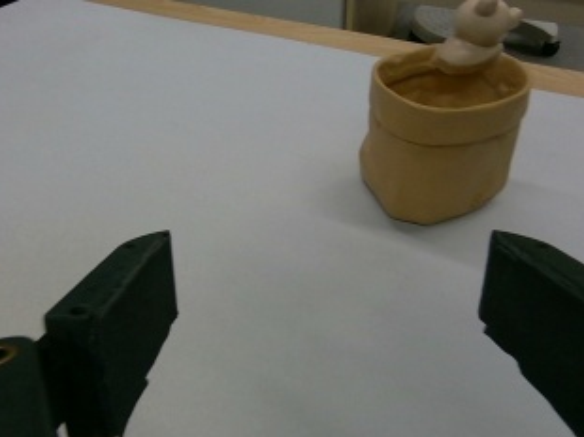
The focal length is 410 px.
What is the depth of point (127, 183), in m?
0.268
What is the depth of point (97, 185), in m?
0.269
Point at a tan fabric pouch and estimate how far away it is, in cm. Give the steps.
Pixel: (443, 149)
Edges: (370, 99), (522, 121)
Span in pixels = √((522 − 370)² + (121 − 99)²) = 154 px
Actual span ≈ 7.3 cm
Depth = focal length × actual span / span in pixels = 410 × 7.3 / 154 = 19.4 cm
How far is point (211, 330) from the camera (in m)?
0.191
